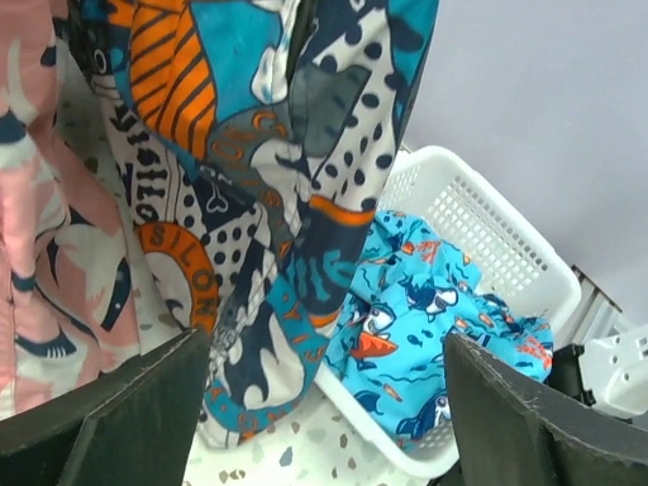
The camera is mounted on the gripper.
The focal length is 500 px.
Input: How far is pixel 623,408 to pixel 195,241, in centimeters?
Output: Close to 39.3 centimeters.
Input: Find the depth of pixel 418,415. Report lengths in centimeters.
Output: Around 41.5 centimeters.
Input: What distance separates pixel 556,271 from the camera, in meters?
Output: Around 0.580 meters.
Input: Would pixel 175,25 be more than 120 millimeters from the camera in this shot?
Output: Yes.
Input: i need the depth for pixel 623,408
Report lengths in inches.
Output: 16.1 inches, roughly.
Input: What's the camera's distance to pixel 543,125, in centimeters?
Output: It's 66.5 centimeters away.
